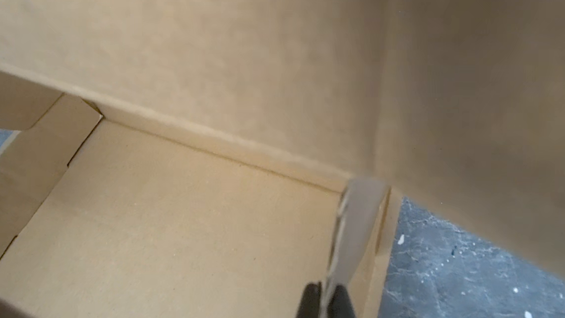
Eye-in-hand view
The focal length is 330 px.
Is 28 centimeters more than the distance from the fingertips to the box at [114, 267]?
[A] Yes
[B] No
[A]
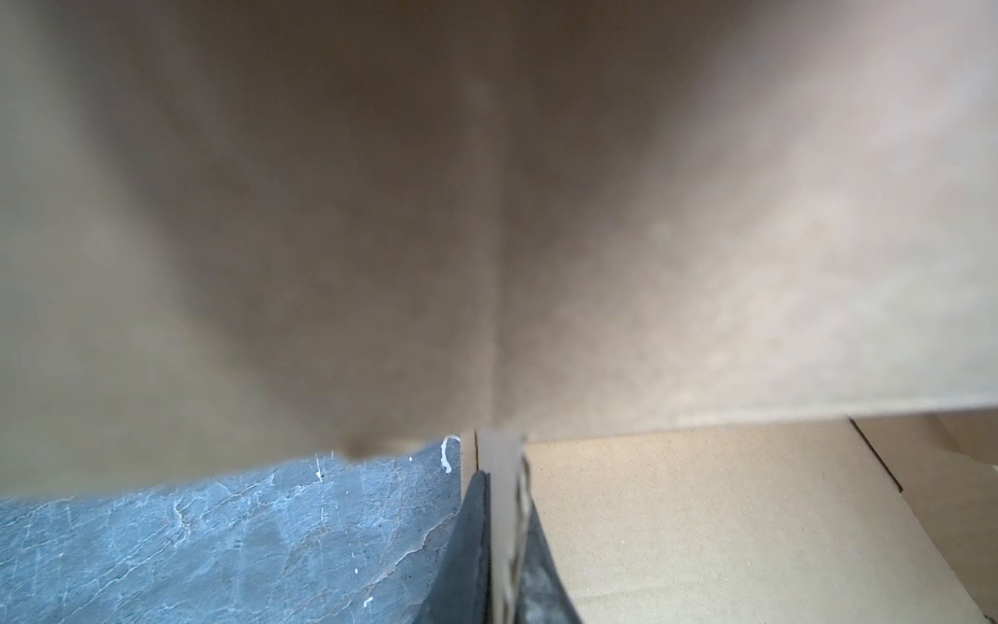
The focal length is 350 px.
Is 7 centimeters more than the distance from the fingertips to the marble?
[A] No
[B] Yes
[A]
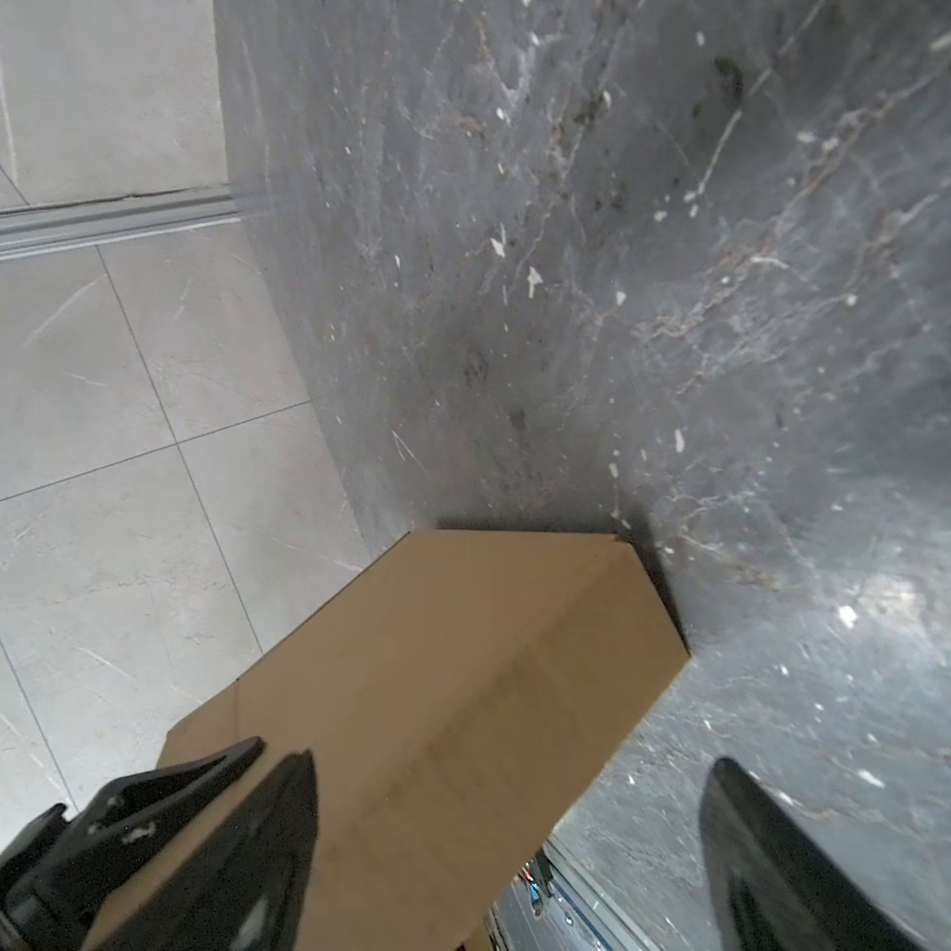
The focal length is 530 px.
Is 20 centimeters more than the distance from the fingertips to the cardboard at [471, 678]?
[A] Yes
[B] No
[A]
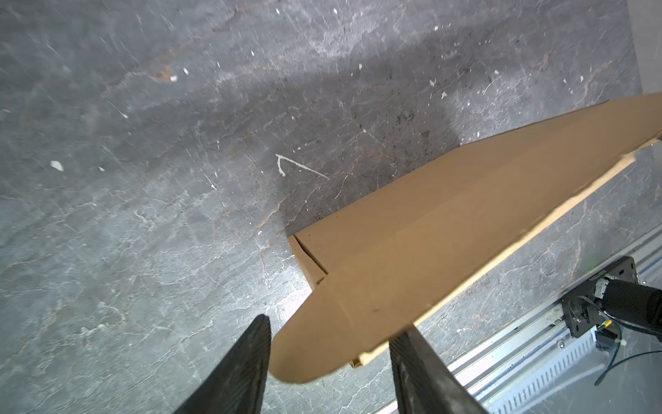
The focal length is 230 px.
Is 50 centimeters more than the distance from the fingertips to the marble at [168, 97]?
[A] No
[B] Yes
[B]
